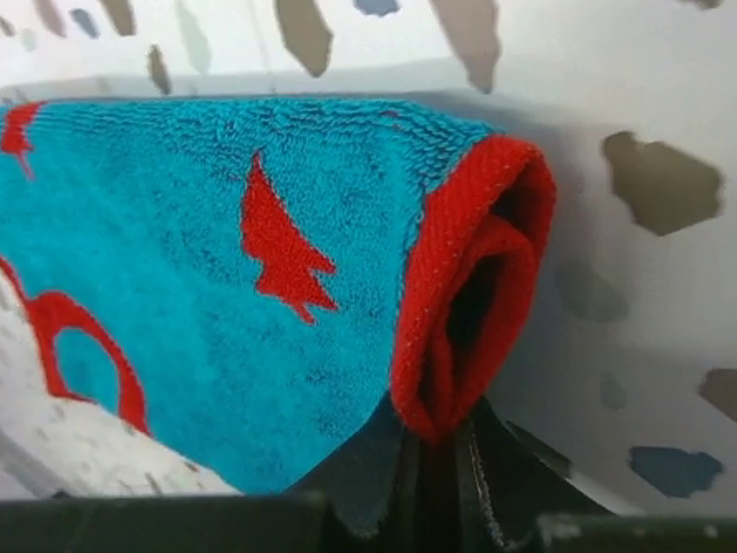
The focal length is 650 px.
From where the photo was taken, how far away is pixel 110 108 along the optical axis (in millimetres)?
180

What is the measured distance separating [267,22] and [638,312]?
0.095 meters

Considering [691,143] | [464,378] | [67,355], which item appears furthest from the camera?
[67,355]

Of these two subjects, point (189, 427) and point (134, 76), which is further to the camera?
point (189, 427)

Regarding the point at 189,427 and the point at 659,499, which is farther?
the point at 189,427

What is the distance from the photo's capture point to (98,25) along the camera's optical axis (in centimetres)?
18.9

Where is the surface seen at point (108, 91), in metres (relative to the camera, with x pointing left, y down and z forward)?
(0.075, -0.054, 0.202)

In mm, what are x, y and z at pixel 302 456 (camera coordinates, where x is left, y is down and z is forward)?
(19, 52, 190)

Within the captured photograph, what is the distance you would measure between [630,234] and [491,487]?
0.049 meters

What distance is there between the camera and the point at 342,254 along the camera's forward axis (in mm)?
134

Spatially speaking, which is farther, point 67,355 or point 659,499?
point 67,355

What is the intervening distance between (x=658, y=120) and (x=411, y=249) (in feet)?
0.139

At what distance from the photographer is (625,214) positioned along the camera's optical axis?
0.333 feet

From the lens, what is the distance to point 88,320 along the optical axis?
0.252 m

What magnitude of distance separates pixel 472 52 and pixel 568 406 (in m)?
0.071

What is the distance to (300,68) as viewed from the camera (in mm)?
140

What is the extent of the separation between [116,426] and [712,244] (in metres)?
0.347

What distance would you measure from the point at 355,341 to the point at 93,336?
0.489 ft

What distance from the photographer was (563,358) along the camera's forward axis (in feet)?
0.405

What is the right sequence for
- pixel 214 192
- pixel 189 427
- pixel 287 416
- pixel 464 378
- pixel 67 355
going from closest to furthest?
pixel 464 378
pixel 214 192
pixel 287 416
pixel 189 427
pixel 67 355

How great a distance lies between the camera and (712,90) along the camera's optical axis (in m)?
0.084

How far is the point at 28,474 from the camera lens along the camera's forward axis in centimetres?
67.5

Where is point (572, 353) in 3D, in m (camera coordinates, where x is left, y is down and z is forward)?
(-0.039, 0.015, 0.122)
